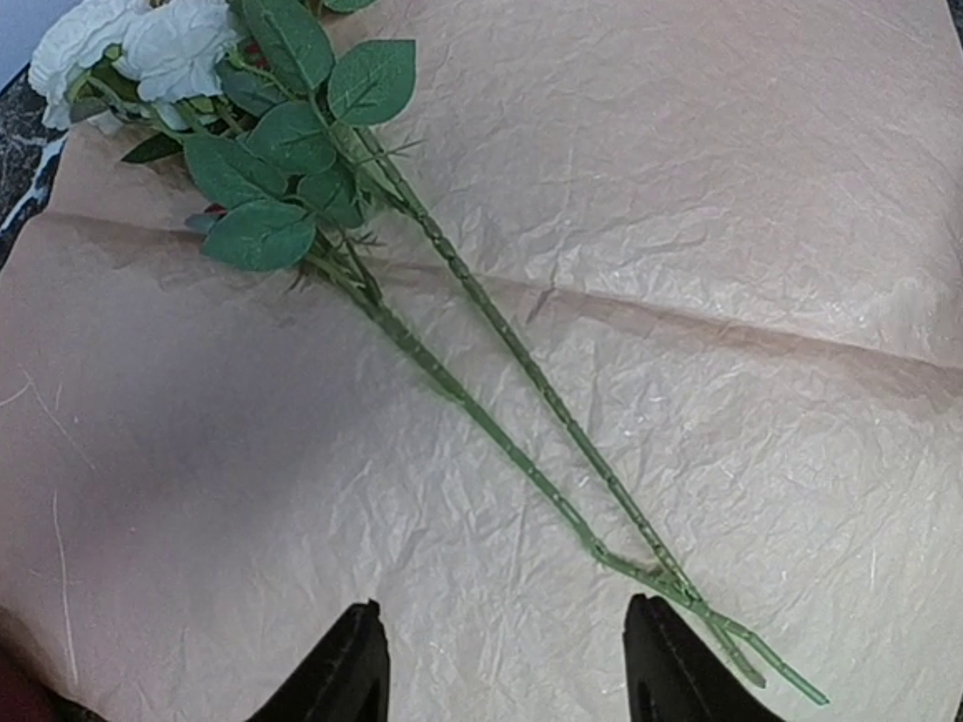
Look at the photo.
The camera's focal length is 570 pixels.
How far ahead along the tool axis is the paper seen at (702, 155) from the TCP? (in m) Tell me briefly.

That'd be 0.190 m.

hand lined up w/ the paper seen at (702, 155) to within 0.05 m? Return a boolean.

False

